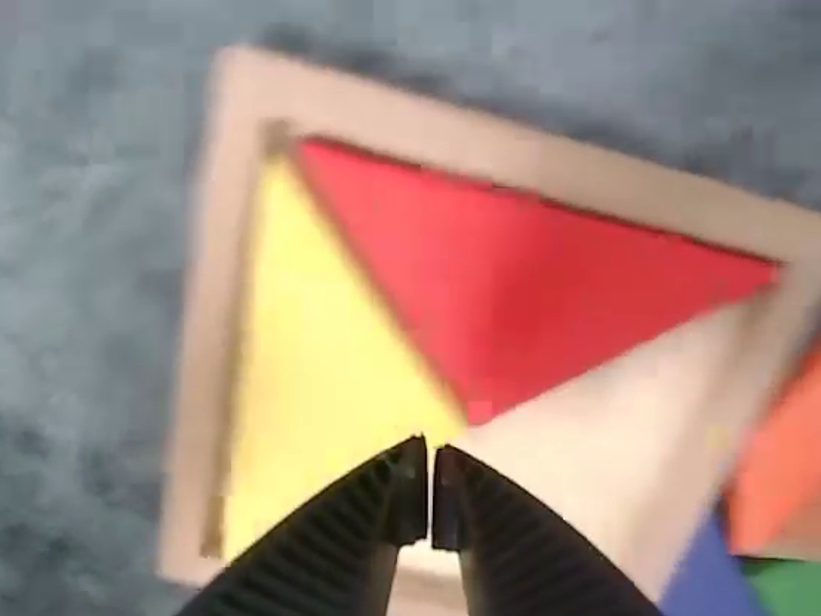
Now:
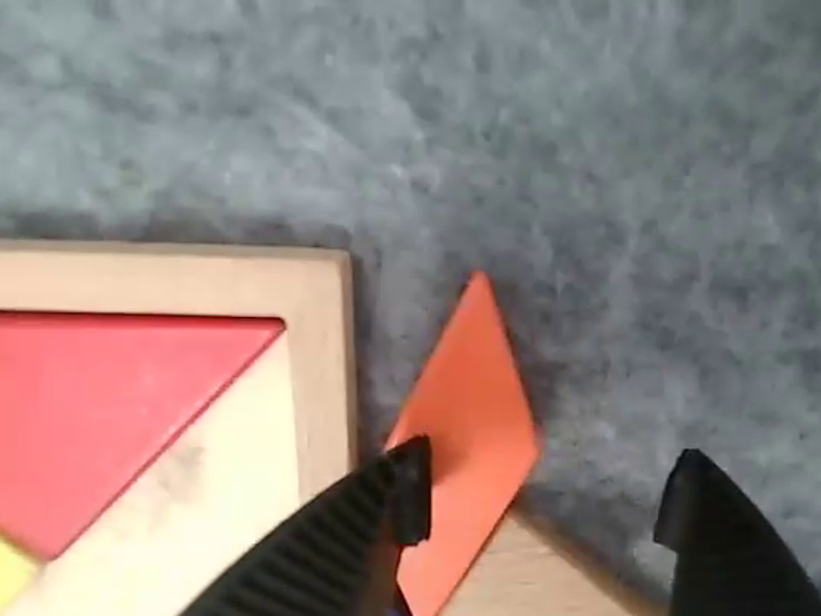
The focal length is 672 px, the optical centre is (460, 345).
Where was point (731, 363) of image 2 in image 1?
out of view
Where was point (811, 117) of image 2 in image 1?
out of view
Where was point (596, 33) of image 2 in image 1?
out of view
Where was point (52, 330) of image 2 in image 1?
[591, 226]
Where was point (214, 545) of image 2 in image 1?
[599, 434]
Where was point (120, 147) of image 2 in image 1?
[699, 86]
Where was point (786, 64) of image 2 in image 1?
out of view
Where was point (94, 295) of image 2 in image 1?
[640, 206]
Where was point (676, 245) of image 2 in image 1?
out of view
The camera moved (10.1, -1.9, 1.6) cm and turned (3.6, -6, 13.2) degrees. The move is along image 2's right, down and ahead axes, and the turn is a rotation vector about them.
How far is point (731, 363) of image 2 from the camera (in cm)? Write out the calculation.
In image 1: out of view, so can't triangulate
Depth: about 12.0 cm
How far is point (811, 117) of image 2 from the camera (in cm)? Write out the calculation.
In image 1: out of view, so can't triangulate
Depth: about 10.3 cm
